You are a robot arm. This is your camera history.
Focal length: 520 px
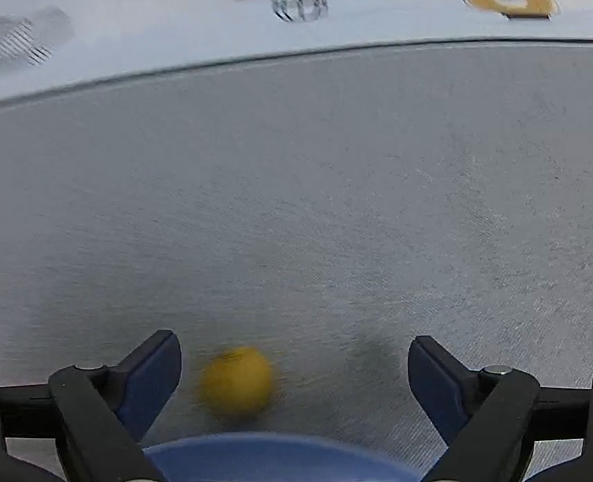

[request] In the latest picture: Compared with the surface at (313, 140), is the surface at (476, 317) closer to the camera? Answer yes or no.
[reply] yes
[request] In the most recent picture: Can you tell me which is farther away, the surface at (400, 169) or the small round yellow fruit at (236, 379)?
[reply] surface at (400, 169)
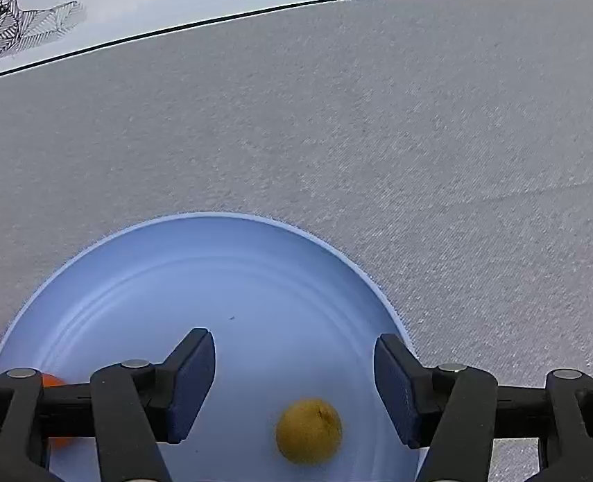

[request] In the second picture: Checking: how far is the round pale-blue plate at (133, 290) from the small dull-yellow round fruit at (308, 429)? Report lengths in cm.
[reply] 11.5
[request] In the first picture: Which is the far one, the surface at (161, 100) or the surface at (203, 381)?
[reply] surface at (161, 100)
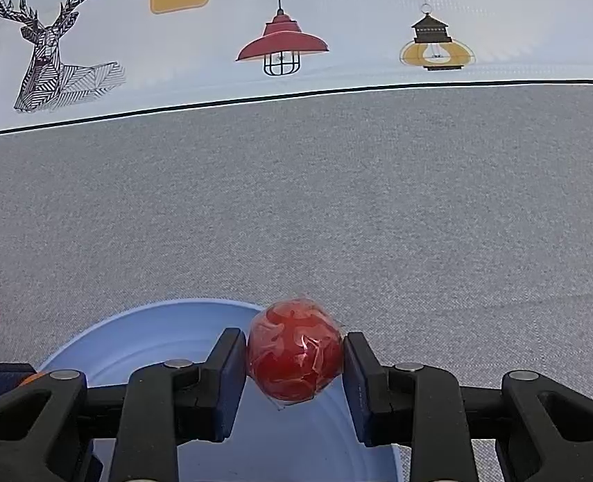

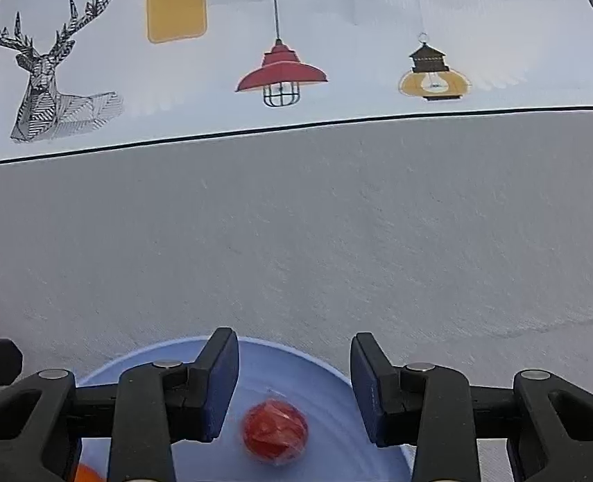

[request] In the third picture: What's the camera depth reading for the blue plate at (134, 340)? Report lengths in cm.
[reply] 26.5
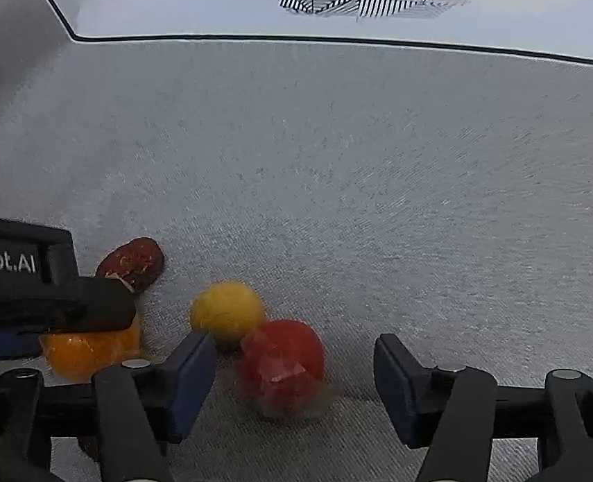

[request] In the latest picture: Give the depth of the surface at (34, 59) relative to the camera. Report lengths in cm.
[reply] 31.0
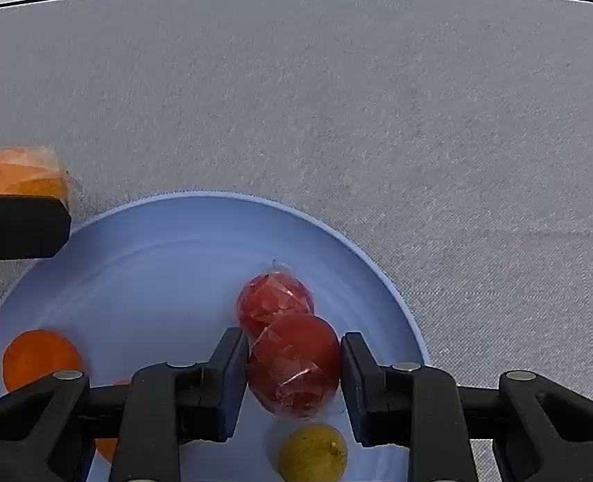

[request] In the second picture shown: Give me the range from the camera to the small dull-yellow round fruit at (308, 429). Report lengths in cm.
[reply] 19.0
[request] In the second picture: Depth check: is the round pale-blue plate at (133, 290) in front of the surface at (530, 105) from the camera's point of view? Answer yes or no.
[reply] yes
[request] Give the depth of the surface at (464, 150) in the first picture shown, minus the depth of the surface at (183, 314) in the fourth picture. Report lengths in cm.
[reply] -7.1
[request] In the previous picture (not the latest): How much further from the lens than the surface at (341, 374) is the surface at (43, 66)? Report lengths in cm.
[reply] 13.3
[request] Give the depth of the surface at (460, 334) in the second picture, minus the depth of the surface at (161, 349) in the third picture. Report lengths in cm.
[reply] -4.2
